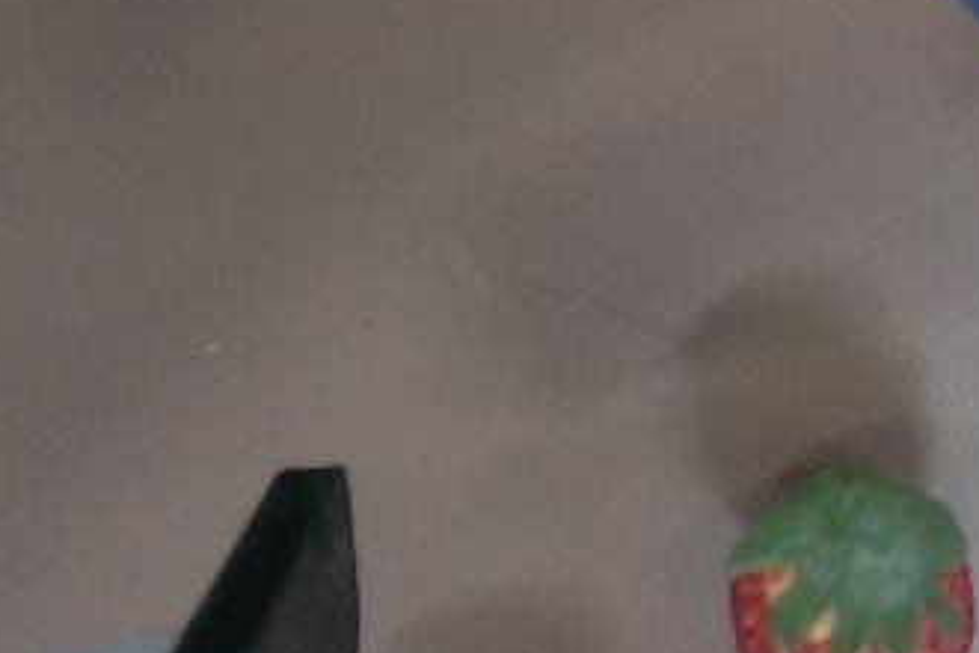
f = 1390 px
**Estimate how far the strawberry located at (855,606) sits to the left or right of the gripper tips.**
12 millimeters to the right

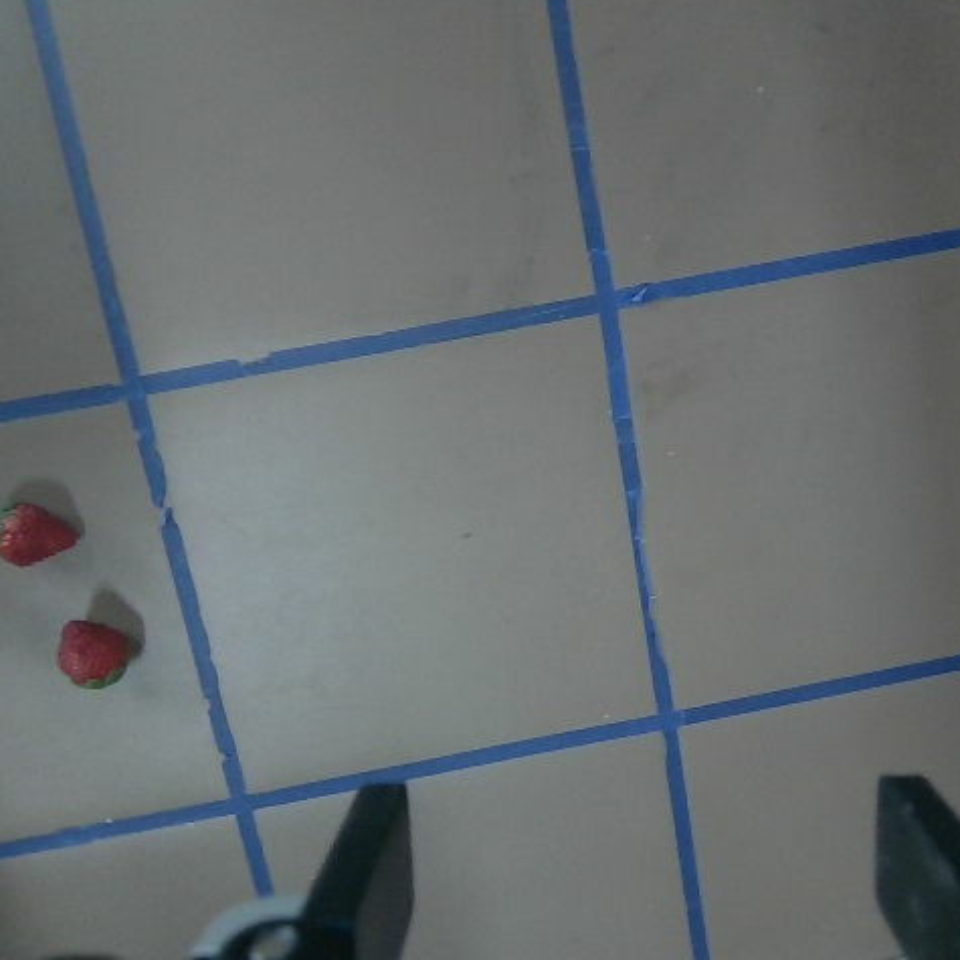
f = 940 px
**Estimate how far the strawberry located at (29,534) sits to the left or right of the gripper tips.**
283 millimeters to the left

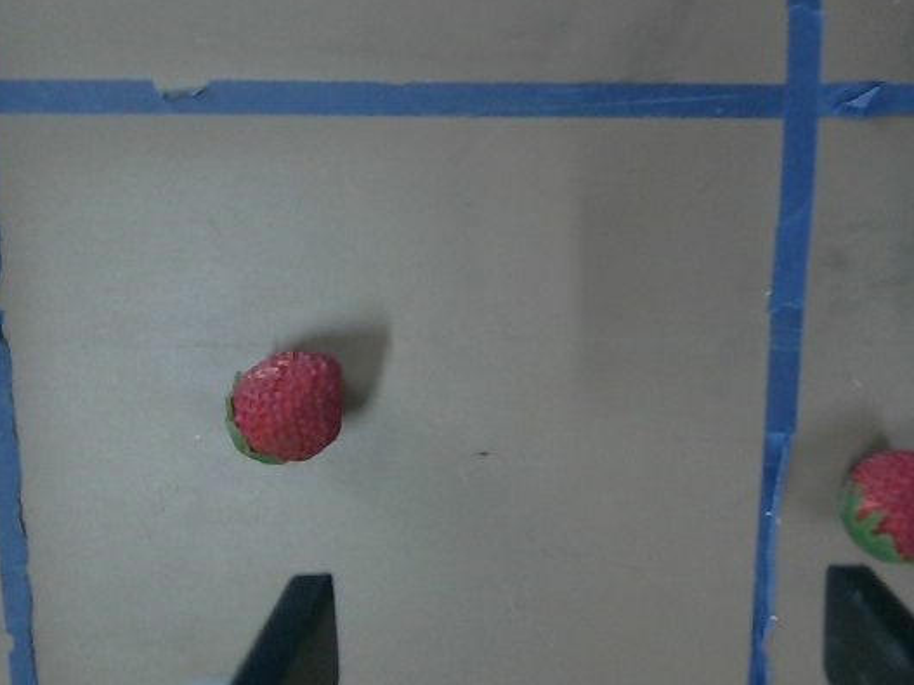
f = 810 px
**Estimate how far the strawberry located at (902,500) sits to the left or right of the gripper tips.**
97 millimeters to the right

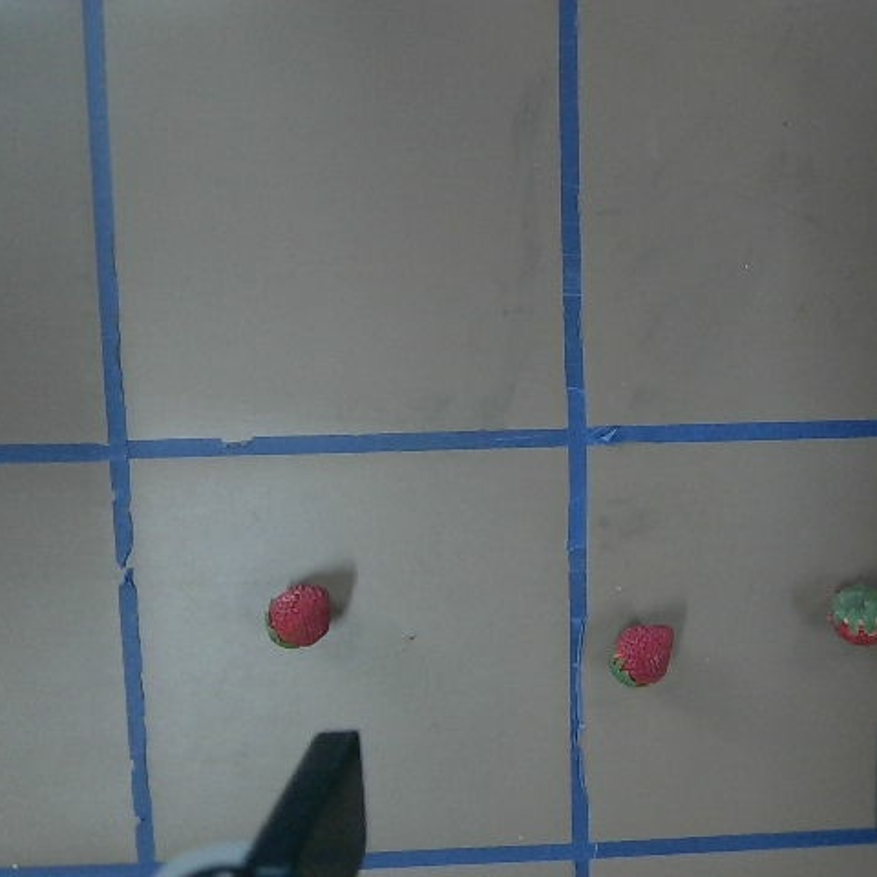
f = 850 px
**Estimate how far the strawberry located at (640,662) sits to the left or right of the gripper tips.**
32 millimeters to the right

